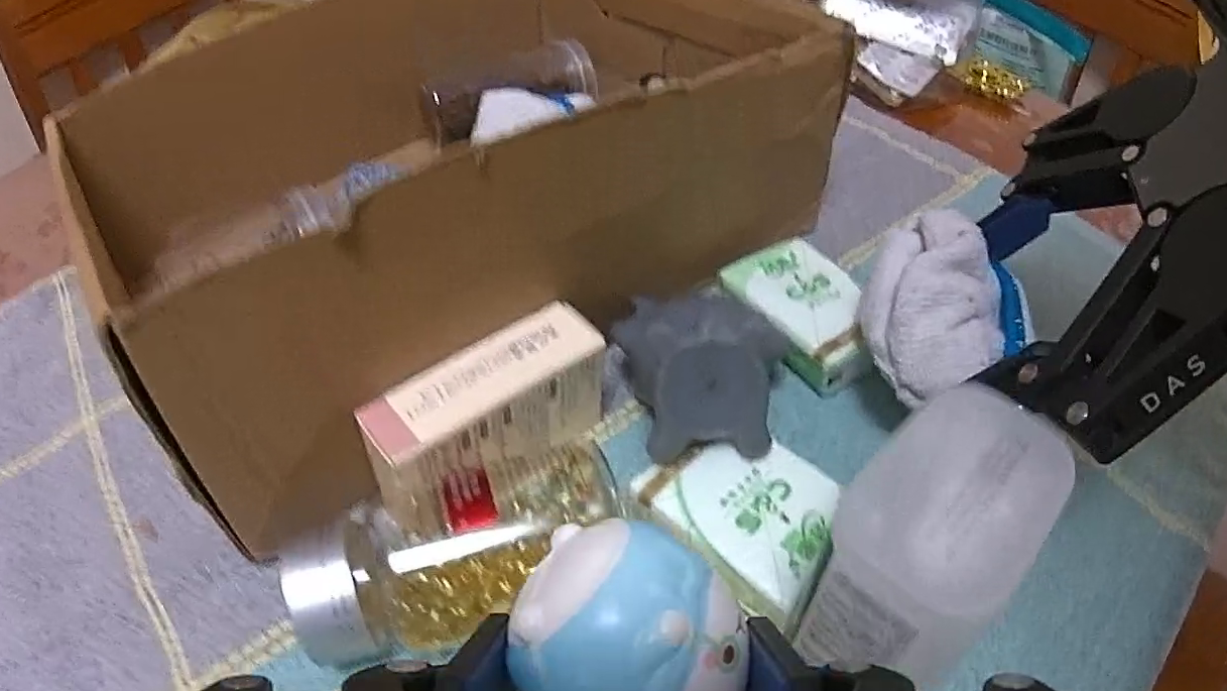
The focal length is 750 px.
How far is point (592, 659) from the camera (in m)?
0.12
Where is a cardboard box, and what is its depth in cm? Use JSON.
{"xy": [249, 370], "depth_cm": 17.8}
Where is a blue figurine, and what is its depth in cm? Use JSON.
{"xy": [630, 652], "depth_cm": 11.7}
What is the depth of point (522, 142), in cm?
19.1
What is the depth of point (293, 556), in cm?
18.2
